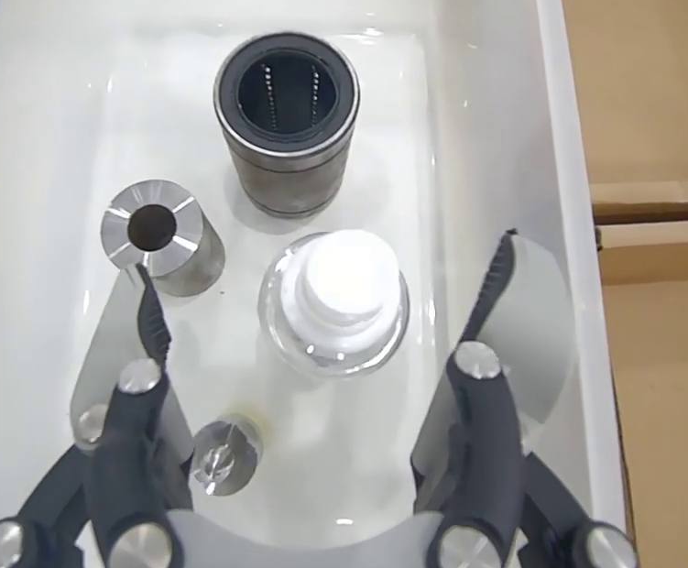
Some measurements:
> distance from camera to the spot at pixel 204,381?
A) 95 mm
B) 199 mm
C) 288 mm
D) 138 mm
B)
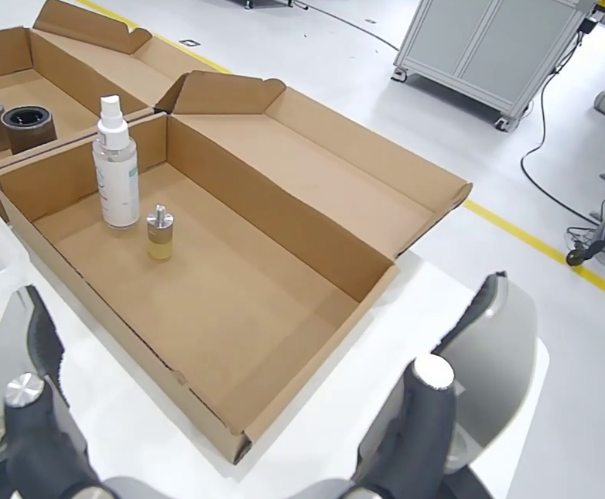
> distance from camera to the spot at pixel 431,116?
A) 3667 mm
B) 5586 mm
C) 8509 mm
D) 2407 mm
D)
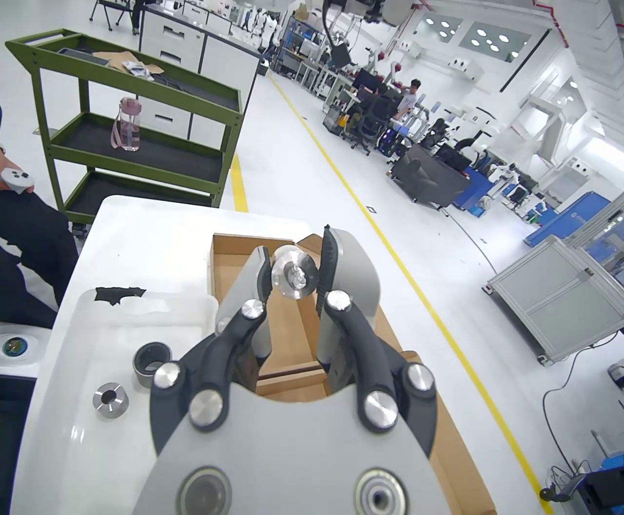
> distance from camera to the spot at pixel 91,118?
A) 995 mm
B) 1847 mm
A)
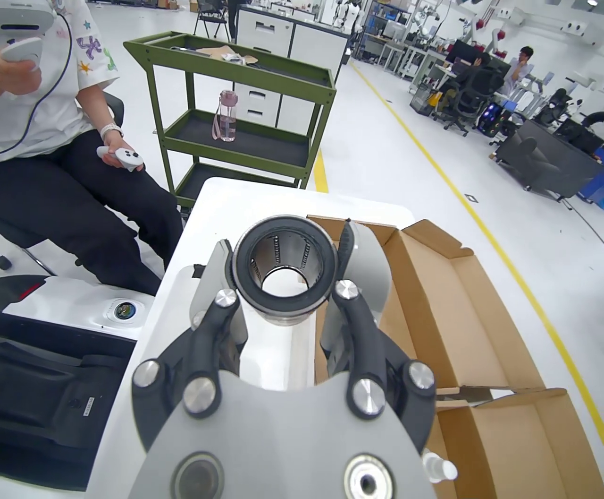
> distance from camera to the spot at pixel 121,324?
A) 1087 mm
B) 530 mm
B)
